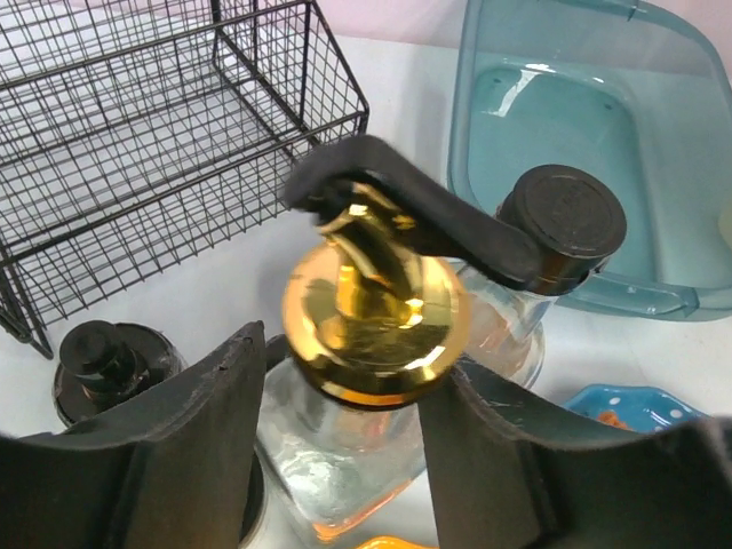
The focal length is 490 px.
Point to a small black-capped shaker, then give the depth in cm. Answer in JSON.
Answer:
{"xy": [101, 361], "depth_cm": 19.6}

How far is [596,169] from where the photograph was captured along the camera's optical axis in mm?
506

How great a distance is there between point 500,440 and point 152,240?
0.371 meters

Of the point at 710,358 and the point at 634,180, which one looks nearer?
the point at 710,358

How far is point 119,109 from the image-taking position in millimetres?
444

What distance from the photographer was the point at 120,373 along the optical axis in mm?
208

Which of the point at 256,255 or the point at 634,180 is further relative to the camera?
the point at 634,180

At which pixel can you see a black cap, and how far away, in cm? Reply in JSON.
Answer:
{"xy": [563, 216], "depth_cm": 13.1}

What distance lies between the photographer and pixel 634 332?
0.417m

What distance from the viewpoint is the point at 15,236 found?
0.364 m

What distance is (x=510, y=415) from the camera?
0.264ft

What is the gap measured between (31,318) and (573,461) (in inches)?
15.13

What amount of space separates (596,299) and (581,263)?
231 mm

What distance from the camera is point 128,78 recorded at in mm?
465

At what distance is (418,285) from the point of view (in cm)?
9.5

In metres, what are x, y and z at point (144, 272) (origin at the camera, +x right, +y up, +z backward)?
(-0.171, 0.001, -0.371)

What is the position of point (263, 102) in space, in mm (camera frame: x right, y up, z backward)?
(-100, 168, -474)

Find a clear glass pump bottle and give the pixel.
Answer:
(368, 315)

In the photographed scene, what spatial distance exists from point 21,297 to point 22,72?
25.2 cm

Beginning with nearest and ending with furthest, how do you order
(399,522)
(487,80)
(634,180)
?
1. (399,522)
2. (634,180)
3. (487,80)
